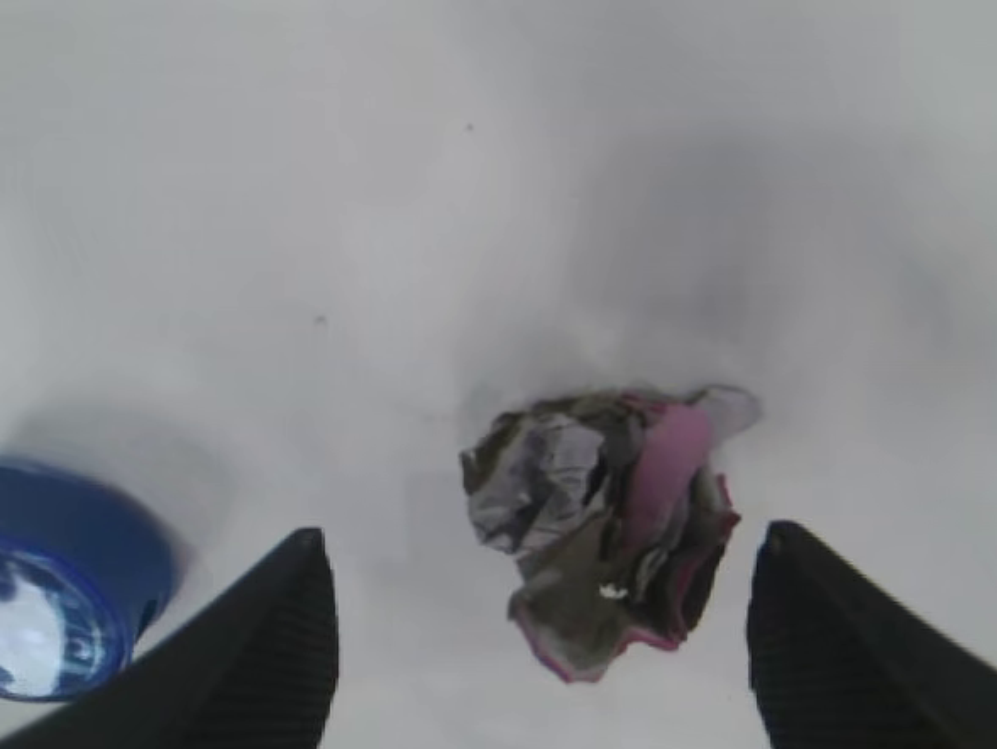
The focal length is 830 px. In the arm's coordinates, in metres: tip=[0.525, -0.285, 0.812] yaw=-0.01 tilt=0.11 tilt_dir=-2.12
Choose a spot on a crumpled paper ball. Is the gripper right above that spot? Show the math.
Crumpled paper ball: pixel (610, 519)
Where the gripper would land: (538, 549)
Gap right in the image ≈ 0.010 m
Gap up in the image ≈ 0.007 m
Image right, in the arm's axes = (cos(yaw), sin(yaw)) = (cos(-0.01), sin(-0.01)) = (1.000, -0.010)
Image up, in the arm's axes = (-sin(yaw), cos(yaw)) = (0.010, 1.000)
Move = gap right * image right + gap up * image up = 0.010 * (1.000, -0.010) + 0.007 * (0.010, 1.000) = (0.010, 0.007) m
Target = tip + move = (0.525, -0.285) + (0.010, 0.007) = (0.535, -0.278) m
Length of the move = sqrt(0.010^2 + 0.007^2) = 0.012 m
Lined up (within 0.02 m)? 0.012 < 0.02, so yes
